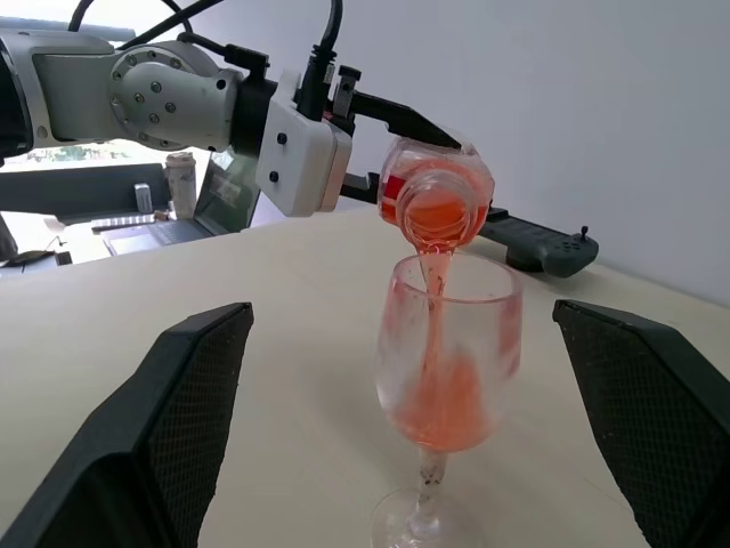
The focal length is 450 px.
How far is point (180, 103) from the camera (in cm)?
25.0
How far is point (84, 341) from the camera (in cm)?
45.0
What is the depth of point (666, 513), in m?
0.067
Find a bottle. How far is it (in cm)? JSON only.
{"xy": [435, 193], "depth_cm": 22.5}
